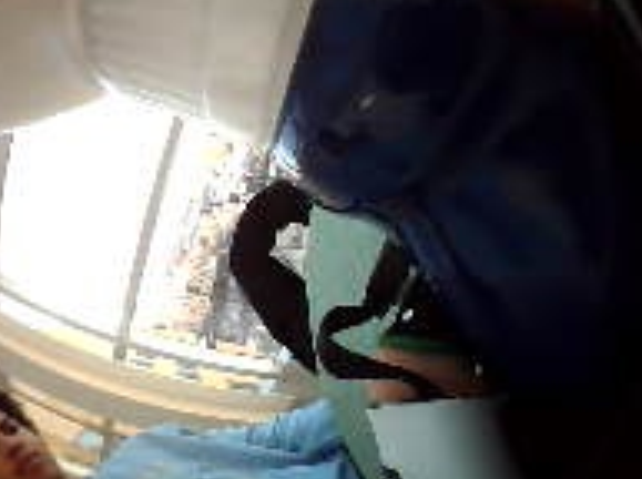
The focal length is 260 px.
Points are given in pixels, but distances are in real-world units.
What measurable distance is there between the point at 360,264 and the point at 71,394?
1.553 meters

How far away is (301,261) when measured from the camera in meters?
0.879

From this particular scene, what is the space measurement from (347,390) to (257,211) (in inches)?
29.01

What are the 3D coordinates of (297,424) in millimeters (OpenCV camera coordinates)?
(-19, 341, 428)

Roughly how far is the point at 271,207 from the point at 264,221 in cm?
5.7

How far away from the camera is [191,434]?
437 mm

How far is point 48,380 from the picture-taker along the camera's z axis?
2.432ft

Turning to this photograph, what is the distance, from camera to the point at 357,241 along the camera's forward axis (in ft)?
1.480

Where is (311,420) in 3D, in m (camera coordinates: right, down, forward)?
(0.004, 0.323, 0.418)

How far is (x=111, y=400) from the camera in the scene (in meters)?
0.909

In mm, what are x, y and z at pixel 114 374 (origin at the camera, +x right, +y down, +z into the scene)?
(-1063, 819, 1044)

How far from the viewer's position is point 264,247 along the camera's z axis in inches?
36.43

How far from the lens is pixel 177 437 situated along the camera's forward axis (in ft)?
1.323

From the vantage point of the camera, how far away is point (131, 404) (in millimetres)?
958

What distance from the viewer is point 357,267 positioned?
432 millimetres

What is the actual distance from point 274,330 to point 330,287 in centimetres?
41.5
